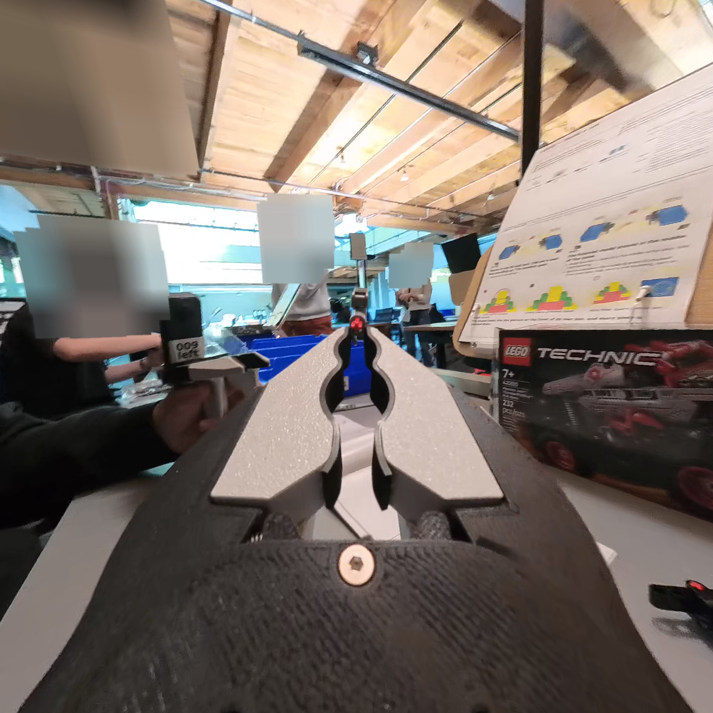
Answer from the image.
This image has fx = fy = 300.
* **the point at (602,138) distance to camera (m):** 0.487
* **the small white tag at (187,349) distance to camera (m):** 0.359
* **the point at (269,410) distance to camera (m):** 0.085
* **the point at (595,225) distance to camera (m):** 0.426
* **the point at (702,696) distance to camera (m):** 0.123
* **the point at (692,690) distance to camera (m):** 0.125
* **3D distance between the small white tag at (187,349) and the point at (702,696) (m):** 0.444
